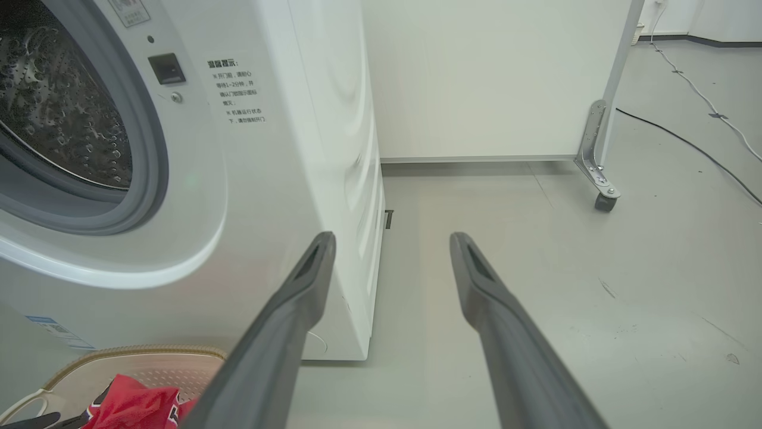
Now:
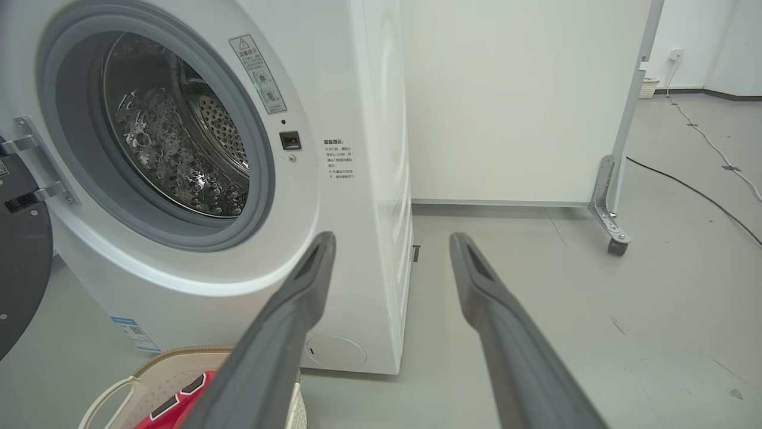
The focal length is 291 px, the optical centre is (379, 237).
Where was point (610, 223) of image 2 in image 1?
[598, 177]
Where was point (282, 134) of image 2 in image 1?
[153, 60]
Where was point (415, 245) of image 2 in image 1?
[388, 210]
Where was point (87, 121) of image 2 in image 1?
out of view
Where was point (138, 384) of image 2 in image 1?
[52, 396]
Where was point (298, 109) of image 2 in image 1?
[164, 16]
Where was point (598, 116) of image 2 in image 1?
[589, 52]
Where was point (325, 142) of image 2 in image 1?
[210, 64]
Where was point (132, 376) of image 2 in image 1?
[42, 389]
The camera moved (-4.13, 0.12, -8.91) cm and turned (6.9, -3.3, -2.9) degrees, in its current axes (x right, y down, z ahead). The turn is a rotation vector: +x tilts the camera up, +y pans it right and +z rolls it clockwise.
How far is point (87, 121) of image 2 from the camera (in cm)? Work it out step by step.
Same point in image 1: out of view, so can't triangulate
Estimated depth: about 40.6 cm
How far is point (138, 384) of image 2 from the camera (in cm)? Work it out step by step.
Same point in image 1: (52, 396)
Lens distortion: too large to triangulate
Estimated depth: about 43.6 cm
